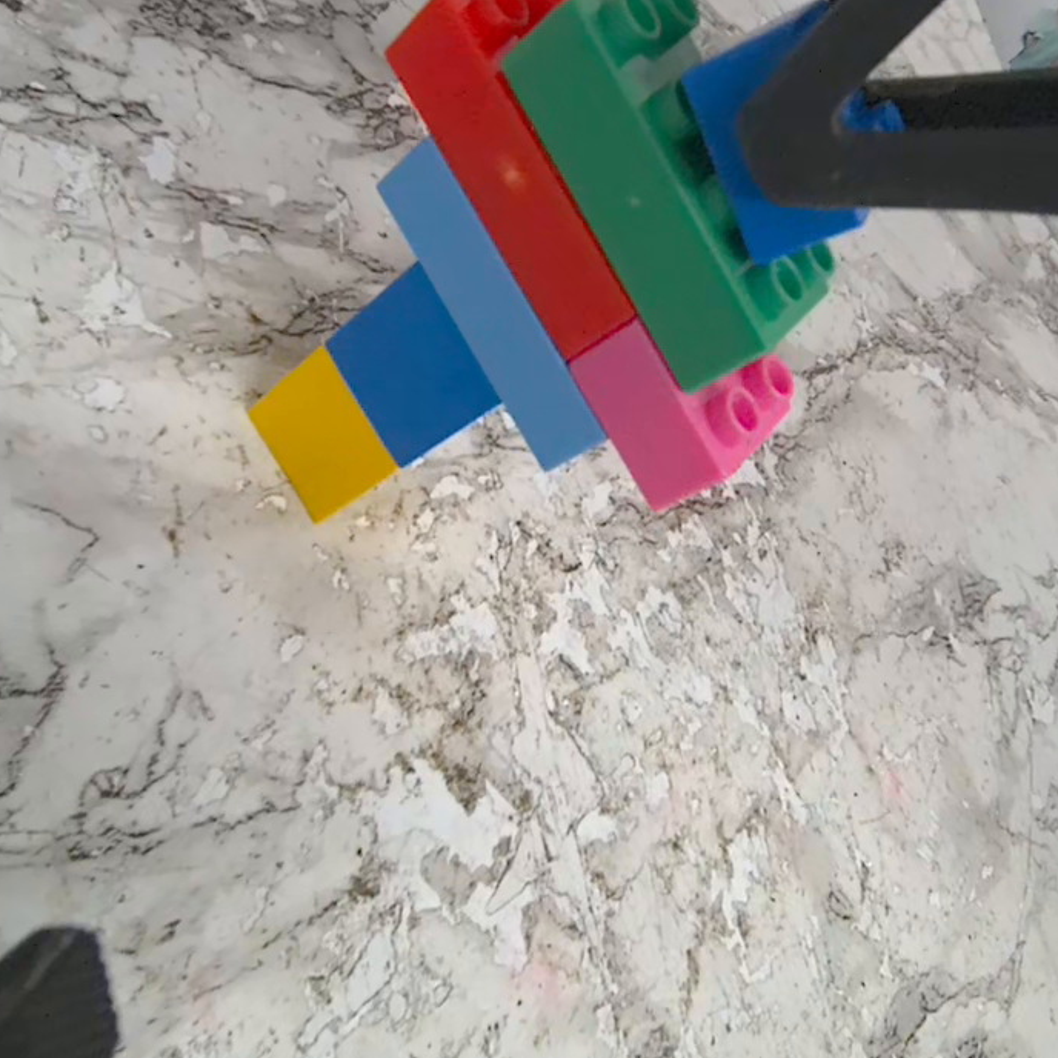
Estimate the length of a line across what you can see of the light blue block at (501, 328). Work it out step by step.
True size ≈ 5.7 cm
Endpoints: (403, 161), (576, 457)
Size in the image = sqrt((576 - 403)^2 + (457 - 161)^2) = 343 px
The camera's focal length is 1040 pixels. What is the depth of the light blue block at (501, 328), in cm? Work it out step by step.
Distance from the camera = focal length * true size / size in the image = 1040 * 5.7 / 343 = 17.3 cm
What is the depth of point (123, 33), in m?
0.269
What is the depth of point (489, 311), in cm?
18.1
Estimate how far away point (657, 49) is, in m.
0.160
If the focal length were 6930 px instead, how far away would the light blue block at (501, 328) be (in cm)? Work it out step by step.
Distance from the camera = focal length * true size / size in the image = 6930 * 5.7 / 343 = 115.2 cm
